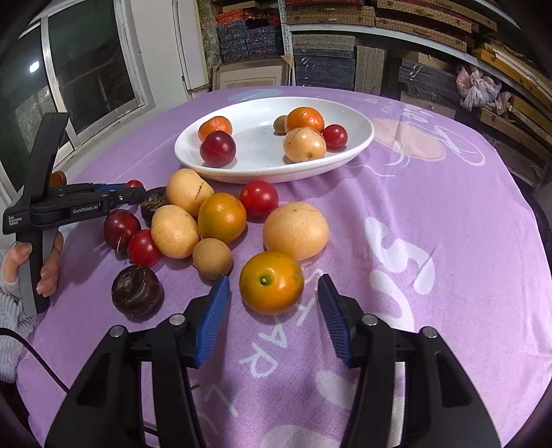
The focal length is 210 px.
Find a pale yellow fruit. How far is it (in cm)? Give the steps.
Position in the image: (296, 229)
Edges: (266, 218), (327, 241)
Apparent span = sqrt((327 - 266)**2 + (241 - 218)**2) = 65 px
Actual span ~ 4.5 cm
Distance = focal length * actual span / apparent span = 210 * 4.5 / 65 = 14.5 cm
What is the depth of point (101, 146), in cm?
90.3
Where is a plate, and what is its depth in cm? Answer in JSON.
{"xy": [259, 150], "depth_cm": 25.6}
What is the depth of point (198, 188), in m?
0.17
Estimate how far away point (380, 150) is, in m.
0.25
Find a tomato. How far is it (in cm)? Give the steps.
Position in the image: (271, 279)
Edges: (239, 283), (304, 283)
Apparent span = 304 - 239 = 65 px
Actual span ~ 3.6 cm
Distance = focal length * actual span / apparent span = 210 * 3.6 / 65 = 11.6 cm
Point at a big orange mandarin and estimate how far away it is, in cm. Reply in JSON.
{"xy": [302, 117], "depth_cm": 22.0}
